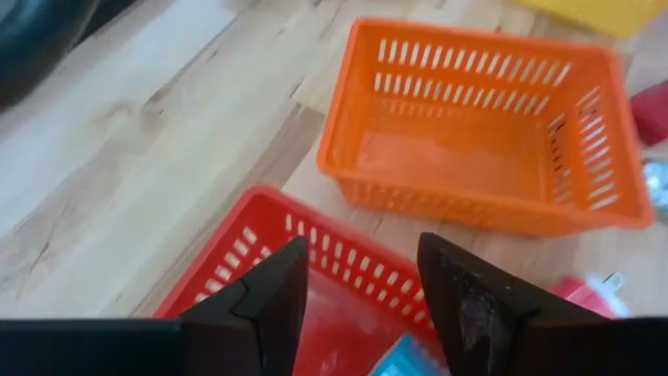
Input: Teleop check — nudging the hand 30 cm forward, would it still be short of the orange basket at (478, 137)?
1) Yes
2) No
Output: 2
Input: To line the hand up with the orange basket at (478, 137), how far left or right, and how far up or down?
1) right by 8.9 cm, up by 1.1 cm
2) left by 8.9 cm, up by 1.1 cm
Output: 1
